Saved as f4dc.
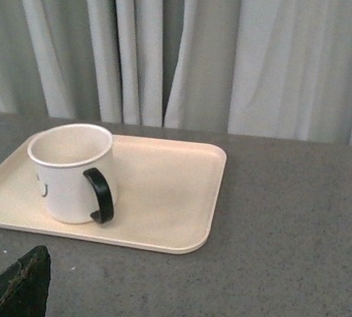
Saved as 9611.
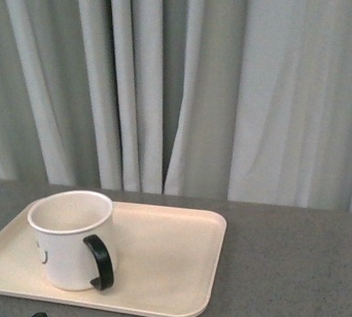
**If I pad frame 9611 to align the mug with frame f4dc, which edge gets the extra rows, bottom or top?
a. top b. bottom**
b. bottom

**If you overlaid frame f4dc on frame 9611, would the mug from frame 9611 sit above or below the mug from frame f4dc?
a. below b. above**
a. below

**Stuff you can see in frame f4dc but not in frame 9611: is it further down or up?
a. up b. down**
b. down

